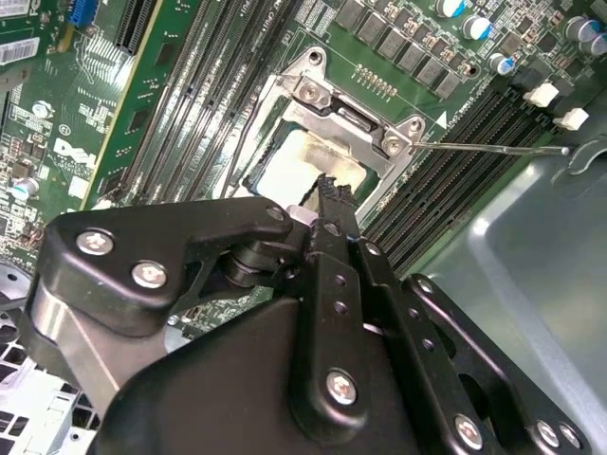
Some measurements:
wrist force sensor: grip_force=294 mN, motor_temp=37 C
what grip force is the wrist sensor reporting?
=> 294 mN
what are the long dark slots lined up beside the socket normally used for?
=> Holding RAM modules
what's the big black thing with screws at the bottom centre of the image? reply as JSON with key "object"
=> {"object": "robot gripper"}
Give the depth of the lever near 494,149 relative to the camera.
=> ~0.179 meters
Need to know how much deeper pixel 145,148 is than pixel 597,225.
=> ~0.025 meters
Taking depth into account, what's the distance between the lever near 494,149 and pixel 71,83?
=> ~0.195 meters
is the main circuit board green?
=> Yes, it's green
